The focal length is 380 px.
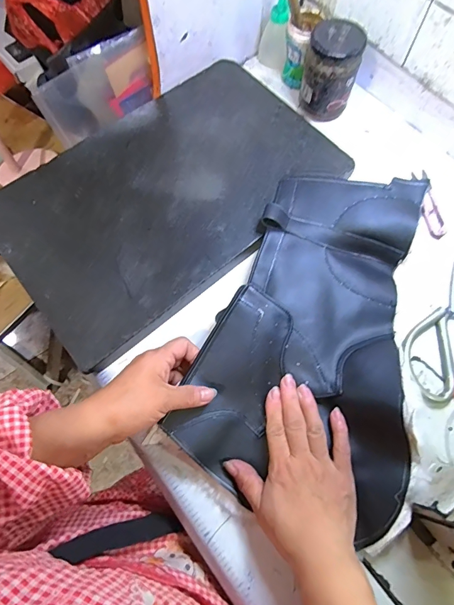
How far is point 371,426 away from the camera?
0.352 m

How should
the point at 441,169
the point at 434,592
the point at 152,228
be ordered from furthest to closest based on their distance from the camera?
the point at 441,169, the point at 152,228, the point at 434,592

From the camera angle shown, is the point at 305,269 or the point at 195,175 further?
the point at 195,175

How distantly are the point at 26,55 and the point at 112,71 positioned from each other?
420 millimetres

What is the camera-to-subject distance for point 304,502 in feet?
1.048

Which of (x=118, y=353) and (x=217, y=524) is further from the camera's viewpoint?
(x=118, y=353)

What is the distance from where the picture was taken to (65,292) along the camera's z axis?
1.359ft

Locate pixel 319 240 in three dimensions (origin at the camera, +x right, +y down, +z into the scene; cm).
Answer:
(10.2, -6.9, 42.8)

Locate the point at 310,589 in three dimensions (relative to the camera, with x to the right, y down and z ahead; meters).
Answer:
(0.063, 0.215, 0.287)

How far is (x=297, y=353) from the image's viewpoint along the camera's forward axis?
1.277ft

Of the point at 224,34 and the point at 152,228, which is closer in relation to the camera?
the point at 152,228

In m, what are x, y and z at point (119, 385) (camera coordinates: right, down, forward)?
(-0.089, 0.069, 0.318)

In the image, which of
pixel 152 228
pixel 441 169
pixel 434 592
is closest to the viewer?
pixel 434 592

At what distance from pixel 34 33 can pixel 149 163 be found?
350mm

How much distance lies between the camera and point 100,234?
0.436m

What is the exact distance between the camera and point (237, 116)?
1.630 feet

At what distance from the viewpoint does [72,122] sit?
508mm

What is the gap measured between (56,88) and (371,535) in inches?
22.84

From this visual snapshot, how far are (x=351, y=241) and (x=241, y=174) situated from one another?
6.05 inches

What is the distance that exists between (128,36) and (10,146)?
18.78 inches

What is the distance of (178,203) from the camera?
45.0 centimetres

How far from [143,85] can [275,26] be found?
20.4 centimetres

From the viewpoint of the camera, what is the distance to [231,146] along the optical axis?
0.479 m
